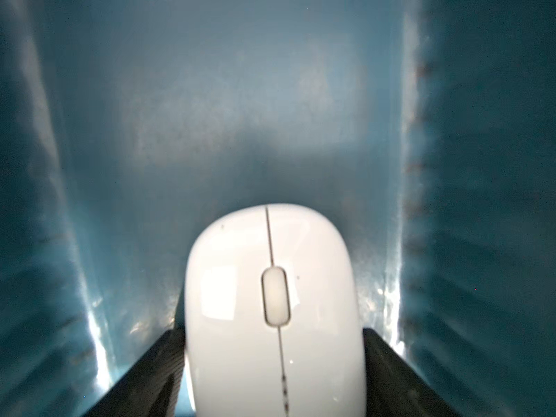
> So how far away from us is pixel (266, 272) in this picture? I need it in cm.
That's 7.3 centimetres.
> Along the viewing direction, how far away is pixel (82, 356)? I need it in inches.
It's 3.5 inches away.
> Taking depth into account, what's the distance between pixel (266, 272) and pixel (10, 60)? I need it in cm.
About 10.2 centimetres, straight-line.
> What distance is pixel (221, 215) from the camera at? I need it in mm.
Pixel (221, 215) sits about 85 millimetres away.
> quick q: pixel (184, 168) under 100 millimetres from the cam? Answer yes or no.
Yes.
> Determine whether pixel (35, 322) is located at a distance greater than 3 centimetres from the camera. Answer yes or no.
Yes.
